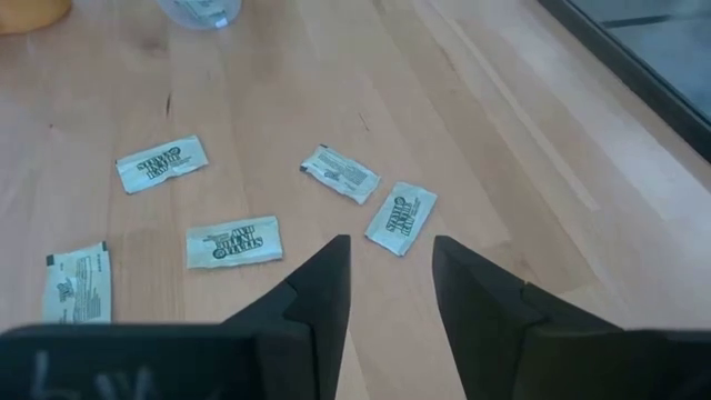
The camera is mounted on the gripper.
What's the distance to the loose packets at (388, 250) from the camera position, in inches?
About 9.9 in from the camera.

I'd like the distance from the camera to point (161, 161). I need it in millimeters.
Estimated at 277 mm.

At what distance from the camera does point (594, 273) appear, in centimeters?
Estimated at 25.2 cm.

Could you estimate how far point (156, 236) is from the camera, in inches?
9.4 in, roughly.

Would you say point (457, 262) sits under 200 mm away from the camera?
yes

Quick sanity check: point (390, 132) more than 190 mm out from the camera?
yes

